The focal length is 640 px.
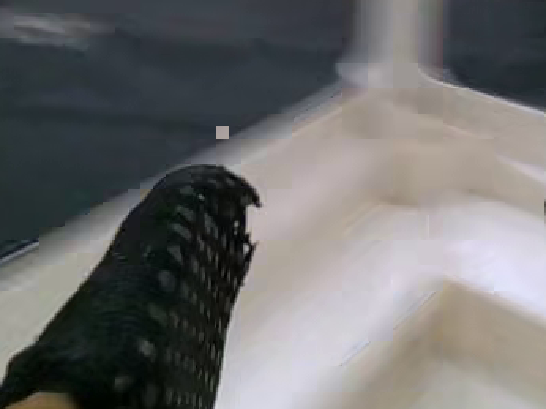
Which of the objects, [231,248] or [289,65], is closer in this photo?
[231,248]

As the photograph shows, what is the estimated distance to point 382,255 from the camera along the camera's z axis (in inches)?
10.52

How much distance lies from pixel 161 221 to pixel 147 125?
0.343 metres

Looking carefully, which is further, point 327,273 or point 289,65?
point 289,65

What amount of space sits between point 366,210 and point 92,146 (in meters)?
0.187

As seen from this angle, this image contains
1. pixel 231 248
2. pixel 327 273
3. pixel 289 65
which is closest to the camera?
pixel 231 248

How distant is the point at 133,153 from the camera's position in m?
0.384

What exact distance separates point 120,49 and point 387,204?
32.1 centimetres

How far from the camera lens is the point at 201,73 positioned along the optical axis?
482mm

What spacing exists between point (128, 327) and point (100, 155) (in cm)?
33.2

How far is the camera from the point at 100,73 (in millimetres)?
488

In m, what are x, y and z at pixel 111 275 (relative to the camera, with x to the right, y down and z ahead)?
(-0.017, 0.008, 0.072)

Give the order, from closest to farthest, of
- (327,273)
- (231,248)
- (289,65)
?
(231,248) < (327,273) < (289,65)

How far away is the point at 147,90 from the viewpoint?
46.1 cm

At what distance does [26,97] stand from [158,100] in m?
0.093

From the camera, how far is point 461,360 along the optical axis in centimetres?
21.7

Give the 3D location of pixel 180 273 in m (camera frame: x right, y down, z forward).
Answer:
(-0.010, 0.008, 0.075)

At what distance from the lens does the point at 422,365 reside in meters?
0.218

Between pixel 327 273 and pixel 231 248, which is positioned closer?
pixel 231 248

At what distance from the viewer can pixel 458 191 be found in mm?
300

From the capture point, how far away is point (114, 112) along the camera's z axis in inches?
17.06

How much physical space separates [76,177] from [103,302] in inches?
12.30

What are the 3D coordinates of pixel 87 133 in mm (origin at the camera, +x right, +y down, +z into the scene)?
(-114, -45, 409)
